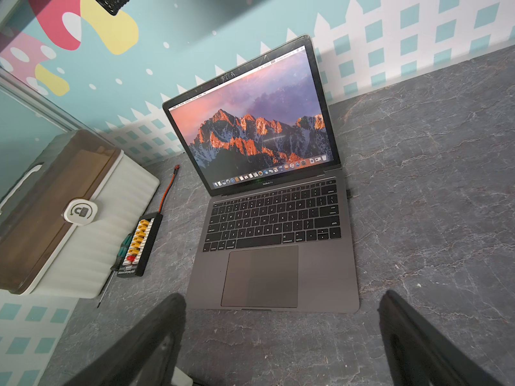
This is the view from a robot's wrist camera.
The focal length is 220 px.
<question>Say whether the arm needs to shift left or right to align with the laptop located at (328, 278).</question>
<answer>My answer: right.</answer>
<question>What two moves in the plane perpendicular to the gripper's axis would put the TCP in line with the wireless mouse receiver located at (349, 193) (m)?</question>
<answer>You'd move 0.112 m to the right and 0.083 m down.</answer>
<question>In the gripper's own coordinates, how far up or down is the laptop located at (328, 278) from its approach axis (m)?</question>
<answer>The gripper's vertical error to the laptop located at (328, 278), expressed in its own frame, is 0.158 m down.</answer>
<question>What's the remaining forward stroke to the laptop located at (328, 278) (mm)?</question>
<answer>Roughly 160 mm.</answer>
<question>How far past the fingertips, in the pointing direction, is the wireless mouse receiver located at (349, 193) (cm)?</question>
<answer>I'd say 26.0 cm.</answer>
